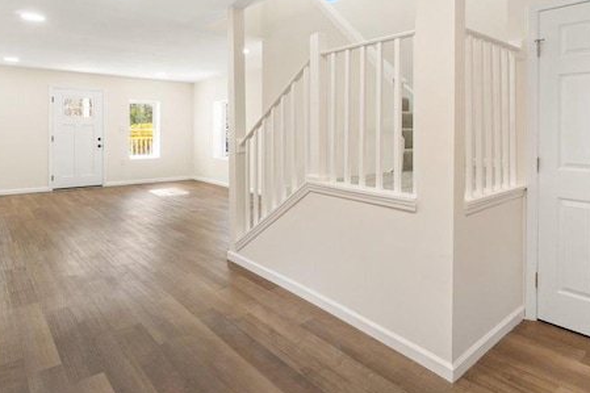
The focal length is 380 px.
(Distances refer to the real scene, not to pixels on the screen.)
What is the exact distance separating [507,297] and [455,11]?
1704mm

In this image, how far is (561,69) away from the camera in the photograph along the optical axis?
2167 mm

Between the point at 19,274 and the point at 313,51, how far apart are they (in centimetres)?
302

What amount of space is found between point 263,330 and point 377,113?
1.46m

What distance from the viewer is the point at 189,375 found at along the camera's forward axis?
1937 millimetres

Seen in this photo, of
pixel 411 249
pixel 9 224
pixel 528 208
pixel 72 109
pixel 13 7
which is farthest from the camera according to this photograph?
pixel 72 109

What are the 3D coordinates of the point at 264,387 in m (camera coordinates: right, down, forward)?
(-0.14, 0.88, 1.85)

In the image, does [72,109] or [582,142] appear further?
[72,109]

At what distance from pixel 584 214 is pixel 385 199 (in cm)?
120

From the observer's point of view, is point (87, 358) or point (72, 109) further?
point (72, 109)

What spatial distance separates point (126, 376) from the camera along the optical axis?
193 centimetres

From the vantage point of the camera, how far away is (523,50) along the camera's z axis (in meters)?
2.30

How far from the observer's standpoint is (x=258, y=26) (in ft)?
14.6

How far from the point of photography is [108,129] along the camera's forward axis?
797cm

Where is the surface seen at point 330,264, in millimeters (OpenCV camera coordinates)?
(239, 444, 2546)

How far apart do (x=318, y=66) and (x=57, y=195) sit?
21.4 ft

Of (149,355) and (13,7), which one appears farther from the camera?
(13,7)

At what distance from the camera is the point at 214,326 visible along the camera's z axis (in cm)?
239

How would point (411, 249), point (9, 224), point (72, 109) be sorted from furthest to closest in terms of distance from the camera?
point (72, 109) → point (9, 224) → point (411, 249)

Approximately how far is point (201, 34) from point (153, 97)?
455 centimetres

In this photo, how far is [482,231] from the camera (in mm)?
2061

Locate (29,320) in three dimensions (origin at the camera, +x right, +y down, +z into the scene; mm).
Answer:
(-1674, 769, 2479)

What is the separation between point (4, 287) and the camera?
2984 mm
